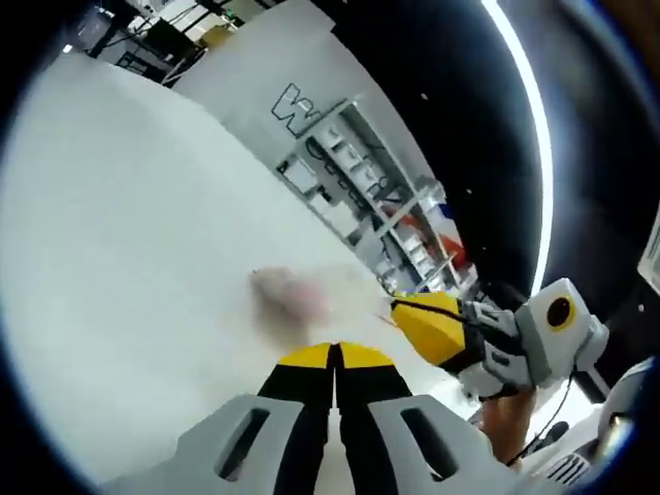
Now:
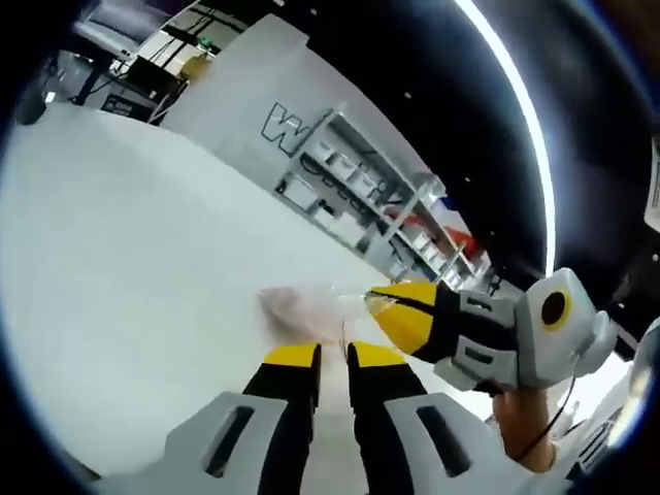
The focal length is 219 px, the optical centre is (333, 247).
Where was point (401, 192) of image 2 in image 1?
[401, 191]
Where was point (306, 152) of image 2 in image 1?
[314, 136]
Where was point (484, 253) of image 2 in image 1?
[472, 266]
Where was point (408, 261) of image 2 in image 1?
[396, 261]
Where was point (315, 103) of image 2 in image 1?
[330, 90]
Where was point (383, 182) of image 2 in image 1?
[385, 178]
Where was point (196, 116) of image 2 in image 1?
[210, 84]
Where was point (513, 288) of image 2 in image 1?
[495, 305]
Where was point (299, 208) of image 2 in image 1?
[297, 191]
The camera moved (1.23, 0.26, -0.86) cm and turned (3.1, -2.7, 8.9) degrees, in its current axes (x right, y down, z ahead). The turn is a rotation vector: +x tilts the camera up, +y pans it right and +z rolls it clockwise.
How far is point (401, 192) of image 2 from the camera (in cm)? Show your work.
Match in image 1: (401, 191)
Lens distortion: small
With the camera's turn undone = (401, 191) rotated by (-3.1, 2.7, -8.9) degrees = (403, 192)
Parallax in x = 403 - 401 = 2 px, too small to triangulate
Depth ≈ 337.8 cm
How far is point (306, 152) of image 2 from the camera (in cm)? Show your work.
Match in image 1: (314, 136)
Lens distortion: too large to triangulate
Depth ≈ 214.7 cm
